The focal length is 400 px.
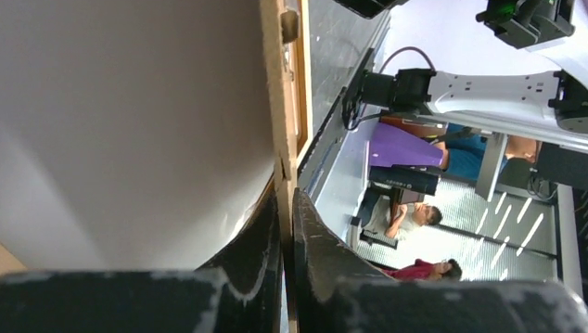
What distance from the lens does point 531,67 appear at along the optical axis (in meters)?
0.942

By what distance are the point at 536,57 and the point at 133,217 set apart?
98.8cm

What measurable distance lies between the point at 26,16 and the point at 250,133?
23.7 centimetres

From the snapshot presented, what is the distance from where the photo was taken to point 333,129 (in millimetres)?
684

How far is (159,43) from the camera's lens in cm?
23.1

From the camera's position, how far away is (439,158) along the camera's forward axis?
3.733 ft

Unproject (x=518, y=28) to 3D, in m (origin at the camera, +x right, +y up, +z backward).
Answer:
(0.222, 0.137, -0.389)

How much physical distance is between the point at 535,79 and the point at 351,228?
66.9cm

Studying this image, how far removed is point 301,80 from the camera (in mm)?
422

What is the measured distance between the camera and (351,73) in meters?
0.726

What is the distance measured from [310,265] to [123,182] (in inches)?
7.23

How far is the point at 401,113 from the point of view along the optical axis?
2.422 ft

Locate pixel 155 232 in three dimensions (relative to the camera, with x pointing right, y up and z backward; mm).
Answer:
(-95, -45, -277)

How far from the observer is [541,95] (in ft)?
1.923

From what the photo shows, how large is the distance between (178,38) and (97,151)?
87mm

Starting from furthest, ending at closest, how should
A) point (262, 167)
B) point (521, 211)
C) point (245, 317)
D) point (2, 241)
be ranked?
1. point (521, 211)
2. point (262, 167)
3. point (2, 241)
4. point (245, 317)

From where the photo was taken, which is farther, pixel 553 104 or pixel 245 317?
pixel 553 104

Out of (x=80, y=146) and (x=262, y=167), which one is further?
(x=262, y=167)

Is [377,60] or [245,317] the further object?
[377,60]

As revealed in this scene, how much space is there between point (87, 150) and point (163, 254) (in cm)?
11.5

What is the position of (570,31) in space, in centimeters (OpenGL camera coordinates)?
(28.5, 13.9, -40.4)

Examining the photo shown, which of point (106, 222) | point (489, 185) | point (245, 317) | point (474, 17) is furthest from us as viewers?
point (489, 185)

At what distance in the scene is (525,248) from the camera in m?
4.211
